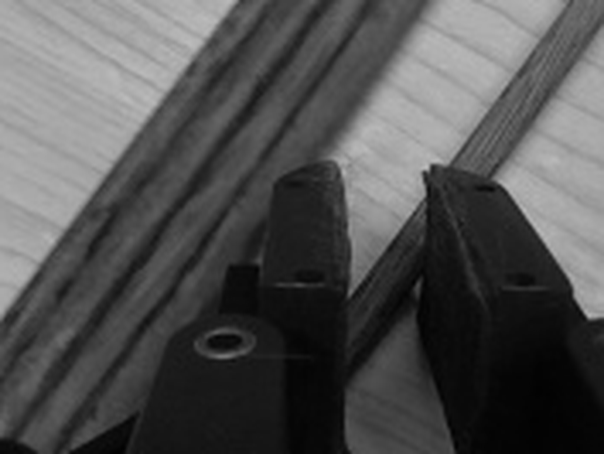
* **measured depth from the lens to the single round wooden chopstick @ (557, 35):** 12.8 cm
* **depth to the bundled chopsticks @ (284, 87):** 12.2 cm
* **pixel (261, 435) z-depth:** 6.1 cm
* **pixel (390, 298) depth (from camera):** 11.3 cm
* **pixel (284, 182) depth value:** 11.2 cm
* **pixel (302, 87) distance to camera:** 12.3 cm
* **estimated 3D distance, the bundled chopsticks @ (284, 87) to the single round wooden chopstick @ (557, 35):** 4.9 cm
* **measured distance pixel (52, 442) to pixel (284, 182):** 4.9 cm
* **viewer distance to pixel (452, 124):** 12.4 cm
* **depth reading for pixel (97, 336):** 11.0 cm
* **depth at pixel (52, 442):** 10.4 cm
